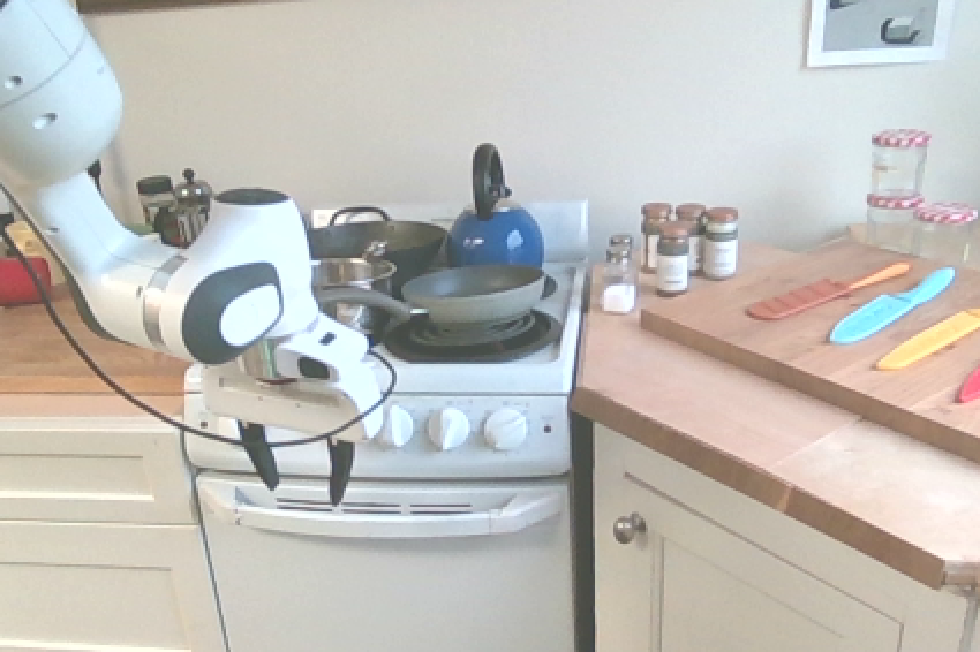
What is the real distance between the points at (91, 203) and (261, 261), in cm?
14.6
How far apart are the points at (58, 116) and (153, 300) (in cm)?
20.3
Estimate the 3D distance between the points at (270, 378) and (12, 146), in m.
0.356
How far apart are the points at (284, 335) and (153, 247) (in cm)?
14.1
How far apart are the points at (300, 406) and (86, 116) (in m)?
0.385
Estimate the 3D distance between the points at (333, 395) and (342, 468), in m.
0.100
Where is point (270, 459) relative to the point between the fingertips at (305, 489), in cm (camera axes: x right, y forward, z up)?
-3.8, 0.0, 3.3
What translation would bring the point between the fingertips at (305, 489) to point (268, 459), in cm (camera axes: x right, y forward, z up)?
-3.9, -0.4, 3.3
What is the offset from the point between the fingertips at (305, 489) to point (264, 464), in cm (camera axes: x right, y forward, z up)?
-4.3, -1.2, 2.9
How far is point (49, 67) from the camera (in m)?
0.567
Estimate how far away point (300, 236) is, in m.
0.829
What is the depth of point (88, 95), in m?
0.587
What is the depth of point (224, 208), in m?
0.782
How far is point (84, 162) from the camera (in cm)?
61.9
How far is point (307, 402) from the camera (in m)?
0.895
